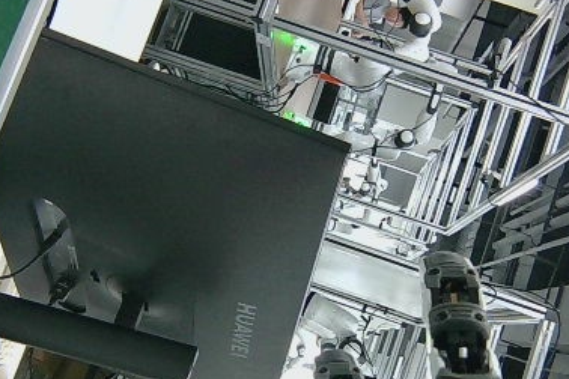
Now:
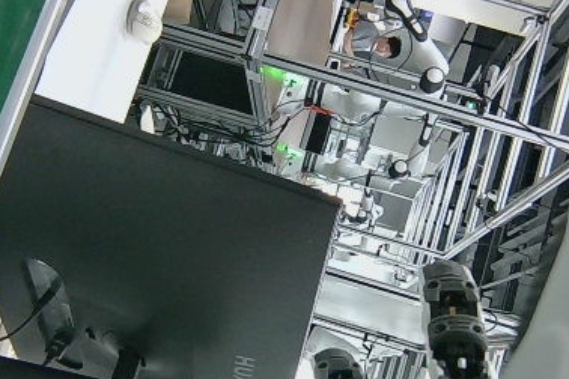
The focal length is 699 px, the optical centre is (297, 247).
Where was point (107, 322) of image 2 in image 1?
[112, 265]
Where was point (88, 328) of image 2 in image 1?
[92, 271]
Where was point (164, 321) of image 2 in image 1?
[168, 266]
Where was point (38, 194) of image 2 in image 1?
[48, 132]
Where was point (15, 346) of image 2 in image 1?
[20, 285]
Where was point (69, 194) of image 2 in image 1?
[79, 133]
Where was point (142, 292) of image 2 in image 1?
[147, 236]
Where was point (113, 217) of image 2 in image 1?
[122, 157]
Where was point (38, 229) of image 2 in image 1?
[46, 168]
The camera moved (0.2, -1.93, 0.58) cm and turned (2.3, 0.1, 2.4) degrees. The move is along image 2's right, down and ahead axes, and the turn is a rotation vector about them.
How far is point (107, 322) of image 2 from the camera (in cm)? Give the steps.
In image 1: (112, 265)
Lens distortion: small
With the camera's turn undone = (112, 265) rotated by (-2.3, -0.1, -2.4) degrees = (112, 301)
Parallax in y = 301 - 322 = -21 px
Pixels from centre = 301 - 247 = 54 px
Depth = (focal length · move down - pixels from centre · move ahead) / parallax = (699 · (-1.93) - 54 · 0.58) / (-21) = (-1349.07 - 31.32) / (-21) = -1380.39 / (-21) = 65.7 cm
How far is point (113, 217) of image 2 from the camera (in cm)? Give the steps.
In image 1: (122, 157)
Lens distortion: small
With the camera's turn undone = (122, 157) rotated by (-2.3, -0.1, -2.4) degrees = (118, 193)
Parallax in y = 193 - 217 = -24 px
Pixels from centre = 193 - 247 = -54 px
Depth = (focal length · move down - pixels from centre · move ahead) / parallax = (699 · (-1.93) - (-54) · 0.58) / (-24) = (-1349.07 - (-31.32)) / (-24) = -1317.75 / (-24) = 54.9 cm
